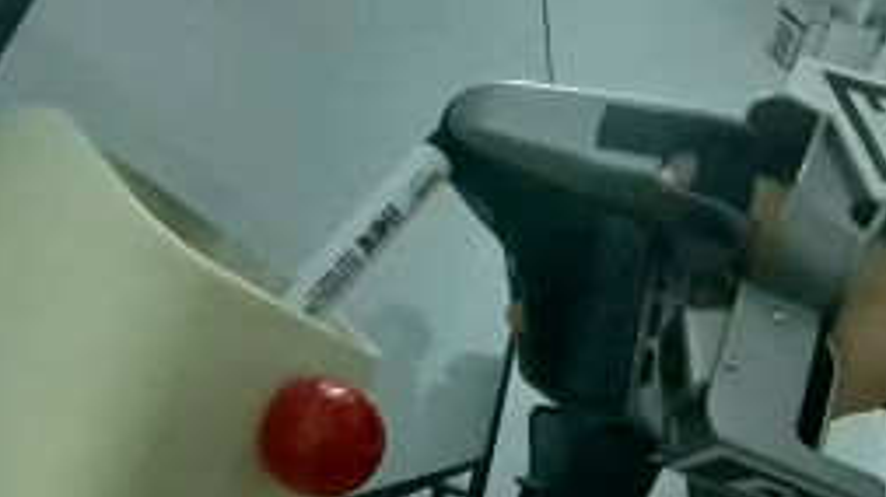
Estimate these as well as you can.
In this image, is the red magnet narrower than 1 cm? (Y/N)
N
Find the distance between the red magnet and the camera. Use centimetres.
12.2
